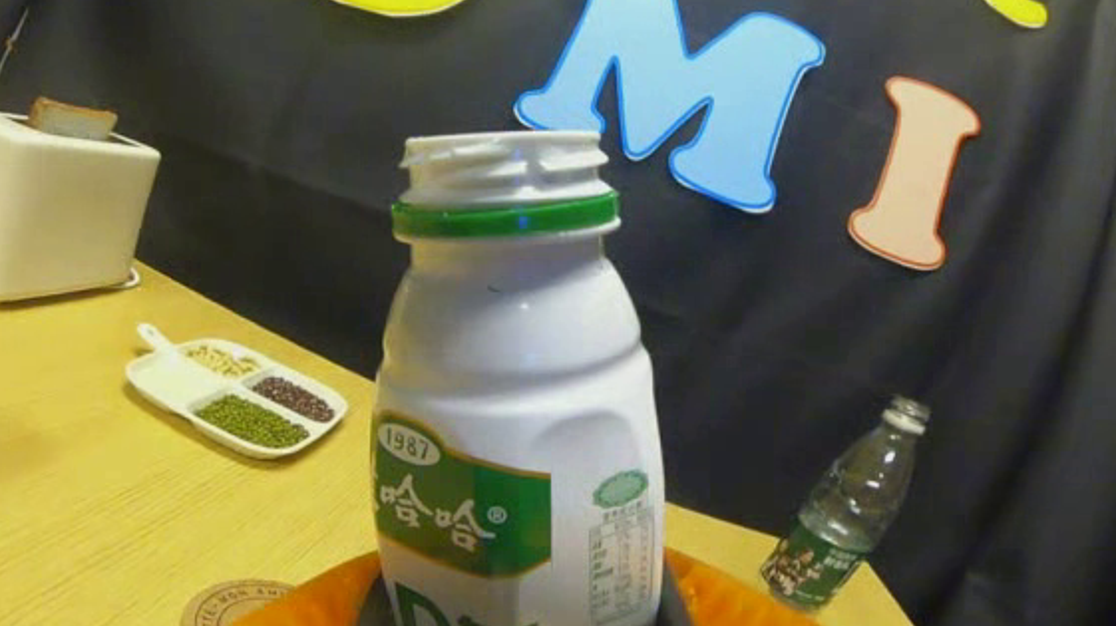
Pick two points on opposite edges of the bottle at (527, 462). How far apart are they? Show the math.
Real span ≈ 5.1 cm
Opposite edges: (372, 470), (658, 457)
Span in the image = √((658 − 372)² + (470 − 457)²) = 286 px
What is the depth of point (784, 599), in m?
0.375
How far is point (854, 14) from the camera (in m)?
0.757
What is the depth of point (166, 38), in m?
0.888
